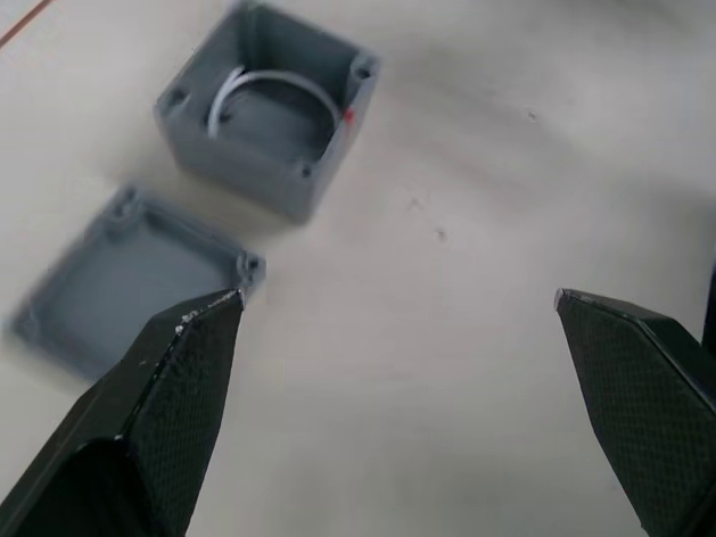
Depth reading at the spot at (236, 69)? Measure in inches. 8.5 inches.
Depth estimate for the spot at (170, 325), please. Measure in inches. 2.8 inches.
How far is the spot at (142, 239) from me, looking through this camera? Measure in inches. 7.4 inches.
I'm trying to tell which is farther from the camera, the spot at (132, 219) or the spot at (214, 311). The spot at (132, 219).
